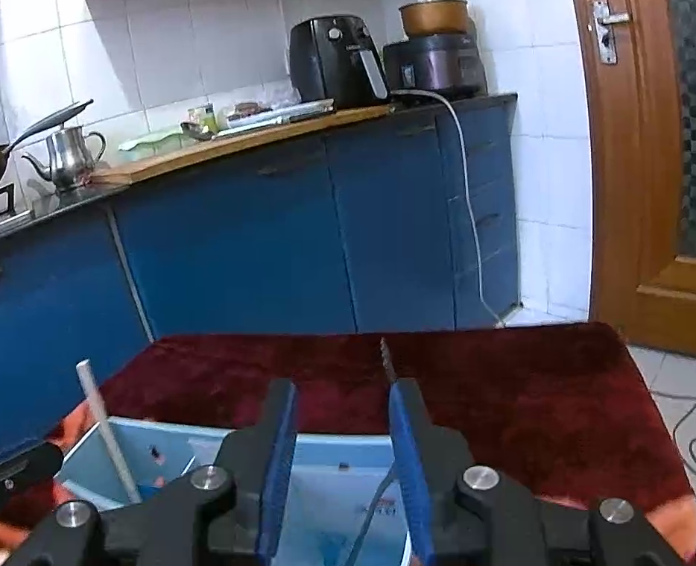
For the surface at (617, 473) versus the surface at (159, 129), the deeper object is the surface at (159, 129).
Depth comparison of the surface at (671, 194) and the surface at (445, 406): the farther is the surface at (671, 194).
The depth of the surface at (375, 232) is 42.9 inches.
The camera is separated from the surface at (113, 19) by 39.0 inches.
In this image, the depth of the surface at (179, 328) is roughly 31.9 inches.
